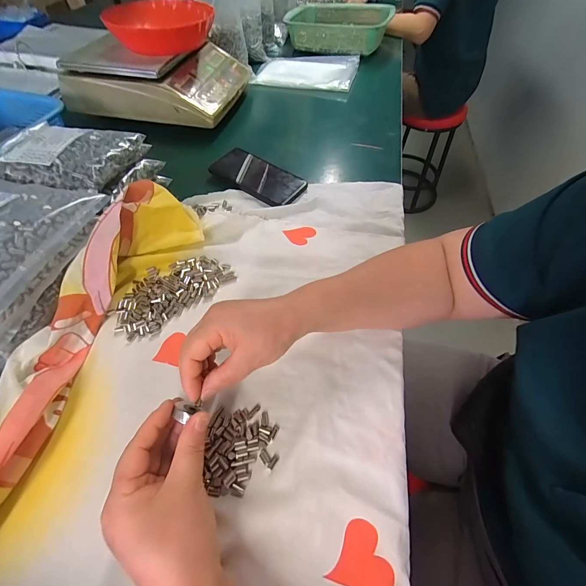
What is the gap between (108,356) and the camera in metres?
0.336

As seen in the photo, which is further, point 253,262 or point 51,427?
point 253,262

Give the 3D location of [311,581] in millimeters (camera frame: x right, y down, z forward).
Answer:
(13, 210, 236)

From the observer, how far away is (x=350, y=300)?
300 millimetres

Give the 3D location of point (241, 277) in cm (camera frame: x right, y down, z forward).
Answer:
(-6.6, -2.0, 40.1)

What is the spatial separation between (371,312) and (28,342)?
33.8 cm

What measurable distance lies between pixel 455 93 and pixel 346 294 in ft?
4.729

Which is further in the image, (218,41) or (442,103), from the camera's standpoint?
(442,103)

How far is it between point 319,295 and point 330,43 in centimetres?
93.2

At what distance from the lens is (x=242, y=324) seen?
25.4 cm

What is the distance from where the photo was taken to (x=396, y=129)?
0.625 m

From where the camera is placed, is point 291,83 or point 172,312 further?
point 291,83

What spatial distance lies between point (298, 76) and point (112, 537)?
90.4 centimetres

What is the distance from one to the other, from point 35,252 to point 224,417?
0.813 feet

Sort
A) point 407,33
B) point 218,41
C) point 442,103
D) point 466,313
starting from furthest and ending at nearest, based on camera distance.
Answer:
point 442,103
point 407,33
point 218,41
point 466,313

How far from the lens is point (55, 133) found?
0.413 meters

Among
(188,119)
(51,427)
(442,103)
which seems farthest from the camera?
(442,103)

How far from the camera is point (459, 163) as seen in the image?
162.5 cm

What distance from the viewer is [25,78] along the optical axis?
2.469ft

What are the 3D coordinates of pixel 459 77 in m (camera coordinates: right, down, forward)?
(0.669, -0.863, 1.231)

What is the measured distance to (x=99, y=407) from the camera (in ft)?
1.004

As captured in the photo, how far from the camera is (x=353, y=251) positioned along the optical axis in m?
0.426

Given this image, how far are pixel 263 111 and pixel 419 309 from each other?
707mm
